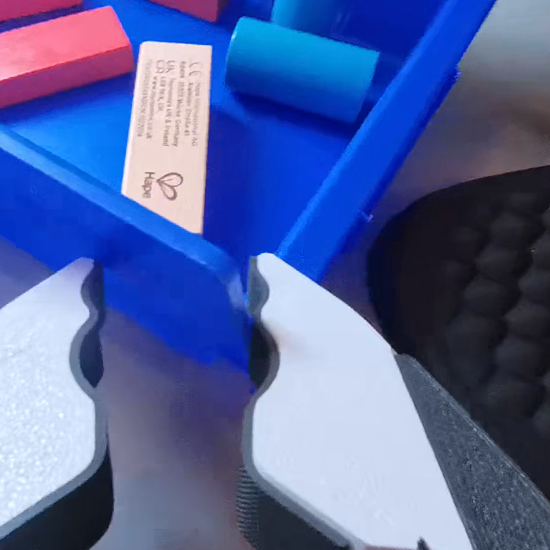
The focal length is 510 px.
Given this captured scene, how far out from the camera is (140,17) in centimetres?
25.4

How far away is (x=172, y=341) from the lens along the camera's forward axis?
17.2cm

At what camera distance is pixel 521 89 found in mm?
286

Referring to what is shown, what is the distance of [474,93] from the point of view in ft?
0.92

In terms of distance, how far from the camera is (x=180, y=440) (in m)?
0.17

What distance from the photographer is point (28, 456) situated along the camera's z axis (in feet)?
0.22
